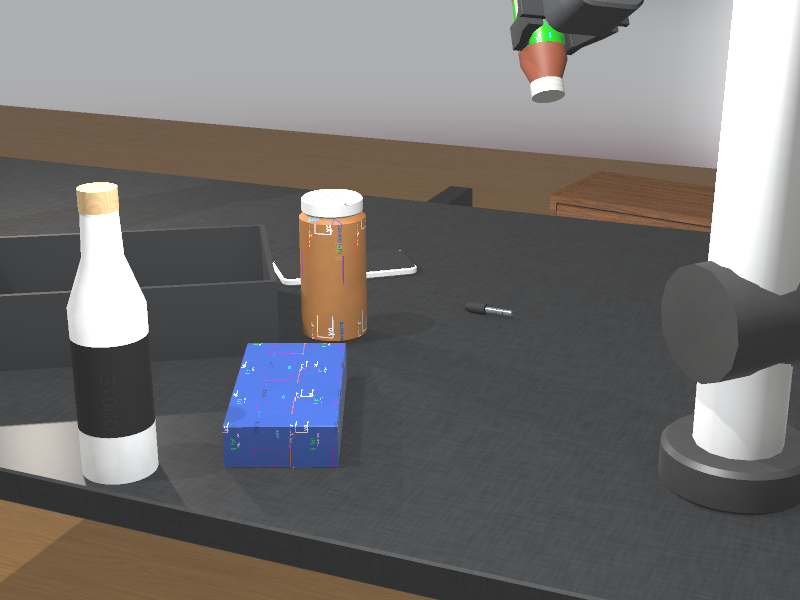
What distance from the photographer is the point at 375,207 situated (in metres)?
1.756

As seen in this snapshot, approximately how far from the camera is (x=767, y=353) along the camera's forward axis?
2.995 feet

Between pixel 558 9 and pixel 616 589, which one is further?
pixel 558 9

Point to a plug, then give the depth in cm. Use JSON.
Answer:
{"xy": [486, 309], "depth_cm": 134.7}

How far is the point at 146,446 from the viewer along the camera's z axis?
3.280ft

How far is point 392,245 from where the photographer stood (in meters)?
1.589

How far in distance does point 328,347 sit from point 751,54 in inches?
18.82

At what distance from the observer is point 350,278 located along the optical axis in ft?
4.100

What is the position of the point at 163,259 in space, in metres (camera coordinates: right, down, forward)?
(-0.260, -0.044, 1.400)

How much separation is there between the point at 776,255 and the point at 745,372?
8.8 centimetres

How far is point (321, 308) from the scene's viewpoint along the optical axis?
4.122 ft

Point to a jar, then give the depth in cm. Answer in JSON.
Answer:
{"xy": [333, 265], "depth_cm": 123.9}

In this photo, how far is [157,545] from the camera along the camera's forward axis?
2.533 meters

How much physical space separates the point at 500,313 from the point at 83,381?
1.672 feet

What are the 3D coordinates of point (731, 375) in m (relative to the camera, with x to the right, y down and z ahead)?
(0.238, 0.054, 0.917)

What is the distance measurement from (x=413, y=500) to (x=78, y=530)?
1.779m

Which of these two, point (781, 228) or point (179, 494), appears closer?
point (781, 228)

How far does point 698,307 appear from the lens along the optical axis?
92.8 cm

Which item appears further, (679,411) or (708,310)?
(679,411)
